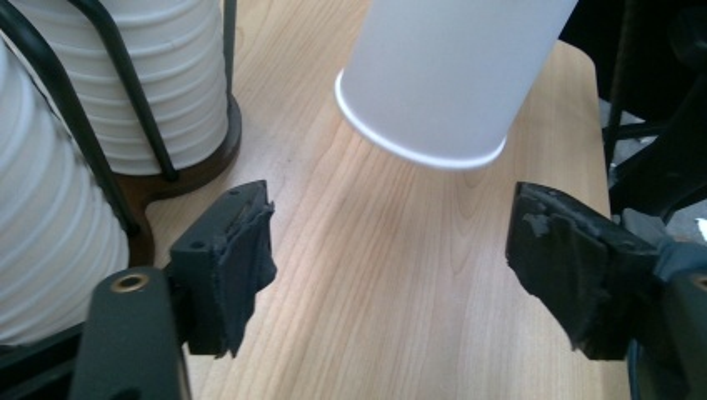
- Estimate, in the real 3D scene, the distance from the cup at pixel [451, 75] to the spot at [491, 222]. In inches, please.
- Roughly 6.6 inches
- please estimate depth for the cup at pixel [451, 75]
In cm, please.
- Roughly 12.5 centimeters
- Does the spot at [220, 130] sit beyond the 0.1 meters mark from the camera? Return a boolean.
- True
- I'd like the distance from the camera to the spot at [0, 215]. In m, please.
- Roughly 0.097 meters
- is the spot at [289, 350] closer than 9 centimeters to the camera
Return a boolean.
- False
